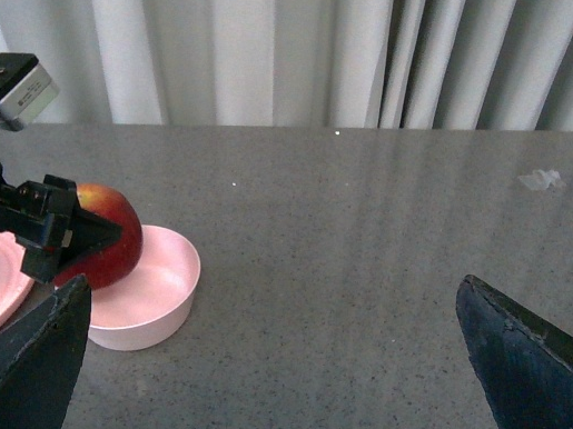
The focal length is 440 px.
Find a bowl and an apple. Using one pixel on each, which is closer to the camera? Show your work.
Bowl: at (137, 311), depth: about 39.4 cm
Apple: at (105, 267), depth: about 34.8 cm
Depths: 34.8 < 39.4
Closer to the camera: apple
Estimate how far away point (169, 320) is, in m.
0.359
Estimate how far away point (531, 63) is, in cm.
63.3
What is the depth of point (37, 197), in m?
0.272
